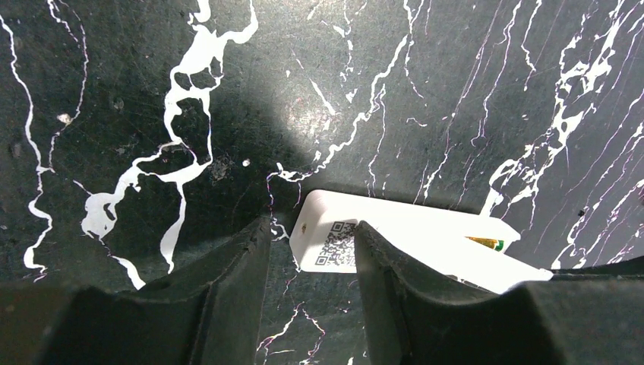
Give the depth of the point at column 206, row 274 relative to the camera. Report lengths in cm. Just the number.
8.5
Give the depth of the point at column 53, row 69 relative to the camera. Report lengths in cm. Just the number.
9.6
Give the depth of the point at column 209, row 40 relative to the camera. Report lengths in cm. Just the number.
10.8
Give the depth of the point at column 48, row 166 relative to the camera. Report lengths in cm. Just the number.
10.8
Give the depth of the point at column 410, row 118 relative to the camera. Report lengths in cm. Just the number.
15.6
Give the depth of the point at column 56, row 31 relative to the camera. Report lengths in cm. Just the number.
9.2
